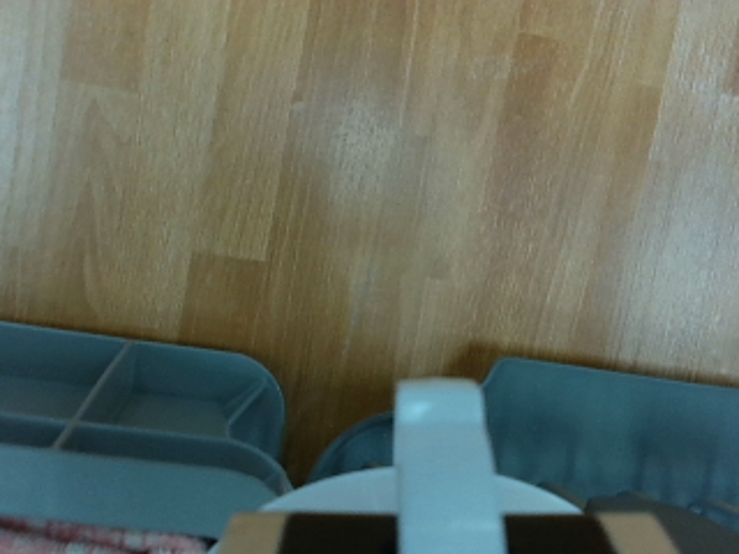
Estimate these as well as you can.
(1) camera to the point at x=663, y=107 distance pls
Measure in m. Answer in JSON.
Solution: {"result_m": 0.292}
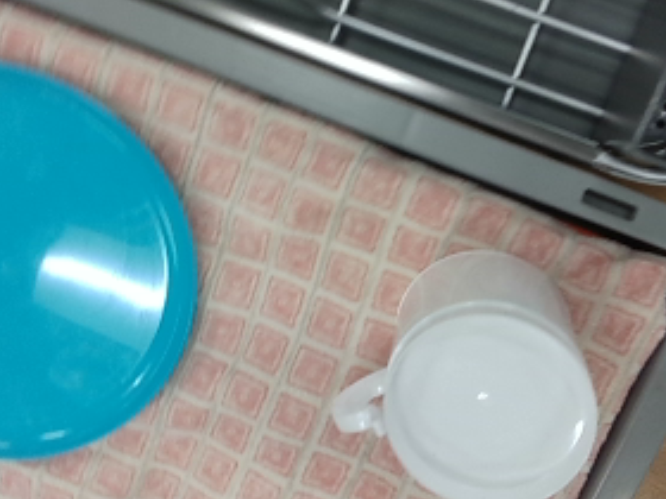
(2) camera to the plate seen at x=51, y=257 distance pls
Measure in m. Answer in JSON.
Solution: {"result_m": 0.314}
